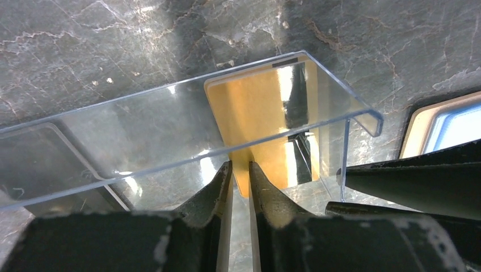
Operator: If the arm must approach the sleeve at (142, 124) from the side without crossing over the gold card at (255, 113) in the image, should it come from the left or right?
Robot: Left
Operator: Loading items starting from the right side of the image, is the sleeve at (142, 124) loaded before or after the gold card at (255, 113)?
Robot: After
